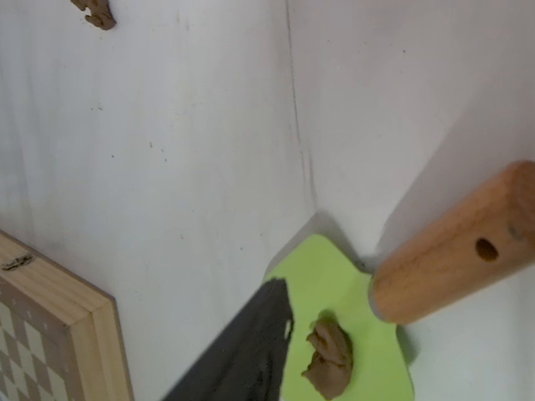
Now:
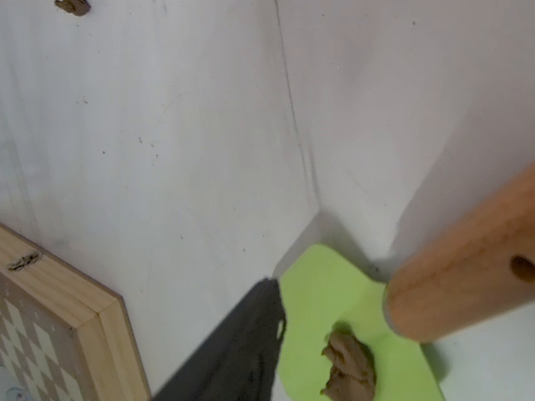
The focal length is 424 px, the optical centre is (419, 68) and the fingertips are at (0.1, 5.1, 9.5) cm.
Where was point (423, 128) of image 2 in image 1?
[409, 140]
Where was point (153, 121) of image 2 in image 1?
[166, 128]
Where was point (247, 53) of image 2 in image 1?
[260, 70]
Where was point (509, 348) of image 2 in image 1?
[473, 332]
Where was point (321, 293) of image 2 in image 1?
[313, 285]
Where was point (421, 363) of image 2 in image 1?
[394, 347]
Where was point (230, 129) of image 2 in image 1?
[238, 136]
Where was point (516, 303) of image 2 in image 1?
[480, 283]
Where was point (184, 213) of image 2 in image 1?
[186, 214]
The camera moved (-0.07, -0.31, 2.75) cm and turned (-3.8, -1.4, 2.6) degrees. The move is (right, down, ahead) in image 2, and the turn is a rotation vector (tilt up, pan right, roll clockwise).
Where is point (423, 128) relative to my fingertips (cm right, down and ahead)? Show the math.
In image 1: (409, 140)
Lens distortion: small, but non-square pixels can throw off triangulation
Depth: about 13.0 cm
Right of the camera = (x - centre x) * depth / focal length = (423 - 419) * 13.0 / 424 = 0.1 cm
Down from the camera = (y - centre y) * depth / focal length = (128 - 68) * 13.0 / 424 = 1.8 cm
From the fingertips = (right, down, depth) - fingertips = (0.1, 1.8, 13.0) - (0.1, 5.1, 9.5) = (0.0, -3.3, 3.5) cm
Between the fingers? no
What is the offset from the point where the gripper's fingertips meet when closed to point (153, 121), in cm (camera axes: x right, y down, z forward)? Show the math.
In image 1: (166, 128)
Lens distortion: small
With the camera's turn undone = (166, 128) rotated by (3.8, 1.4, -2.6) degrees = (184, 110)
Shift in x = 184 - 153 = 31 px
Pixels from centre = 184 - 419 = -235 px
Depth = (focal length * move right - pixels from centre * move ahead) / shift = (424 * (-0.07) - (-235) * 2.75) / 31 = (-29.68 - (-646.25)) / 31 = 616.57 / 31 = 19.9 cm
Right of the camera: about -12.5 cm
Down from the camera: about 2.3 cm
From the fingertips = (right, down, depth) - fingertips = (-12.5, 2.3, 19.9) - (0.1, 5.1, 9.5) = (-12.6, -2.8, 10.4) cm
Between the fingers? no
